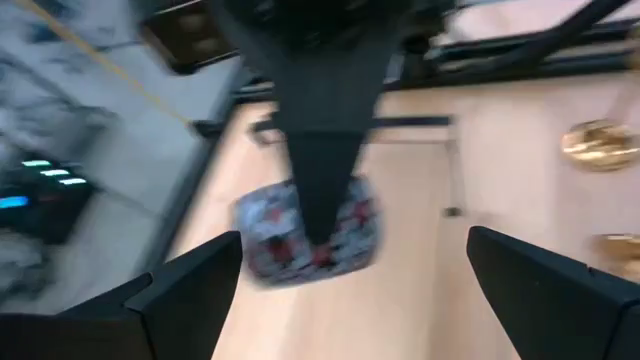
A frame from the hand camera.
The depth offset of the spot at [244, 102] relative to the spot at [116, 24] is -284.9 cm.
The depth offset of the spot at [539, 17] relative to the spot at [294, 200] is 37.4 cm.
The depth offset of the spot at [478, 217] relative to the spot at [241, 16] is 28.7 cm.
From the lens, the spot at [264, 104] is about 64.2 cm away.
